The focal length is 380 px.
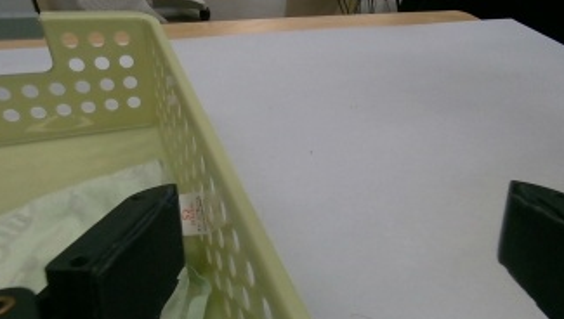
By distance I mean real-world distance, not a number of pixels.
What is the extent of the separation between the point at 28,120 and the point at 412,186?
0.887ft

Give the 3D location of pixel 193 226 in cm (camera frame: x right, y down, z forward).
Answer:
(-4.3, 3.3, 18.4)

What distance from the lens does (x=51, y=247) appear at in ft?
0.57

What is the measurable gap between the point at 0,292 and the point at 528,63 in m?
0.58

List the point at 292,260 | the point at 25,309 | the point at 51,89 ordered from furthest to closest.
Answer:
the point at 51,89, the point at 292,260, the point at 25,309

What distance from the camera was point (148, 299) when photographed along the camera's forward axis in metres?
0.08

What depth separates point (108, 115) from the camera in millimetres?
280

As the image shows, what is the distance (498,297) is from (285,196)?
0.14 meters

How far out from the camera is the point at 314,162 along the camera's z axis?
11.22 inches

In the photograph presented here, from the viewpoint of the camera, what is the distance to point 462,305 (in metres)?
0.20

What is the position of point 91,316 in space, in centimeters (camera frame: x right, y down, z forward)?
(-3.1, 2.6, 6.2)

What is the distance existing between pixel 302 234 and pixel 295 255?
0.054 ft

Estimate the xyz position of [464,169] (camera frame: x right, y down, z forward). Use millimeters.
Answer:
(147, 8, 296)

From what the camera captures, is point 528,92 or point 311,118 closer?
point 311,118

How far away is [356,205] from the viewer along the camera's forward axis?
254 millimetres

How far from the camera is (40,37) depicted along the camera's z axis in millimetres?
238

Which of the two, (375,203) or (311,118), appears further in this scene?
(311,118)

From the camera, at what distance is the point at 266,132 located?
0.31 metres

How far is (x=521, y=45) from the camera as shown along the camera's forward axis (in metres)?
0.53

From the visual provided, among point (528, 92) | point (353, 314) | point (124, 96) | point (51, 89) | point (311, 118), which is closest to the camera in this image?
point (353, 314)

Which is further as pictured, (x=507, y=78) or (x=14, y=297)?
(x=507, y=78)

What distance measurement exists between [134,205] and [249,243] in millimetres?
51

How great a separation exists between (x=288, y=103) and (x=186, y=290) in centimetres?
20.8
